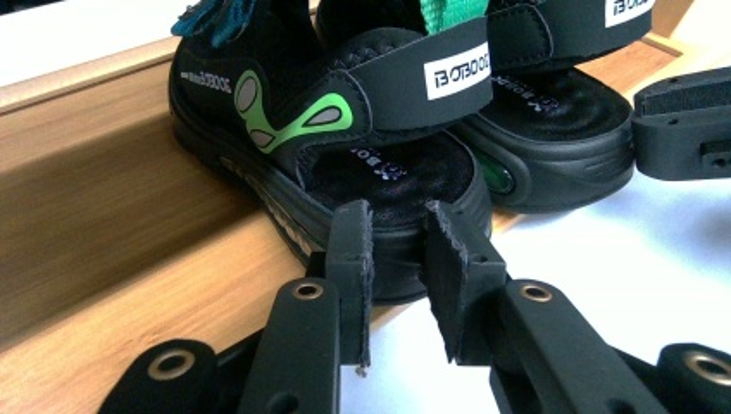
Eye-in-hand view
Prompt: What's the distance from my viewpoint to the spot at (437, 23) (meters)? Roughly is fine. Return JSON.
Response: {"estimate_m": 0.10}

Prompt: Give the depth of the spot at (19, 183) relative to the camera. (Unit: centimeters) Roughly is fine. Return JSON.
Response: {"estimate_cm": 17}

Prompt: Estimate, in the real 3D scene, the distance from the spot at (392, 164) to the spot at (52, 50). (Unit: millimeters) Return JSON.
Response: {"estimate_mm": 260}

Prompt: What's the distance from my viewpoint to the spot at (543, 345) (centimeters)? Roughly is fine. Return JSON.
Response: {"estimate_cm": 6}

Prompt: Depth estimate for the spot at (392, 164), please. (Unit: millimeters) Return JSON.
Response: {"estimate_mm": 115}

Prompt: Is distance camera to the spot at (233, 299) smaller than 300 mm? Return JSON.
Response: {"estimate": true}

